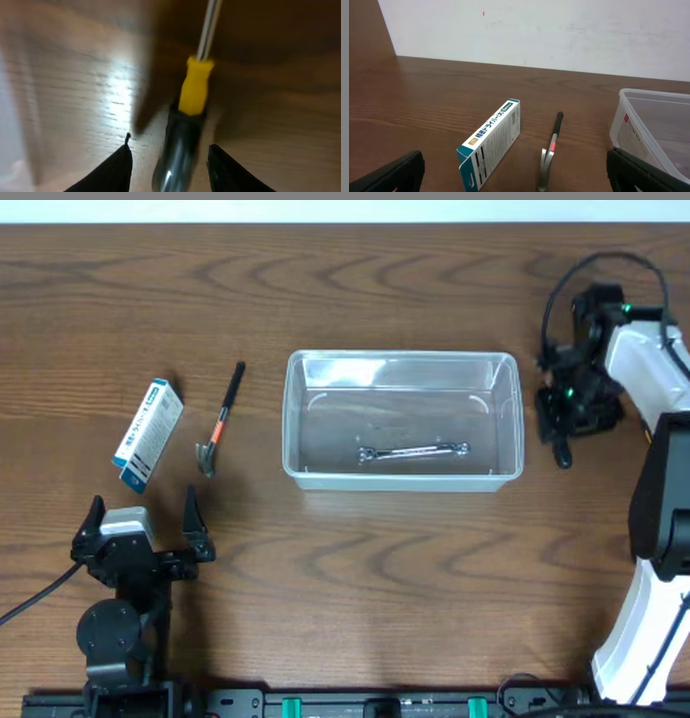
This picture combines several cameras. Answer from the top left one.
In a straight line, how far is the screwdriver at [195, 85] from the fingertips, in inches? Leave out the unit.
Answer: 1.8
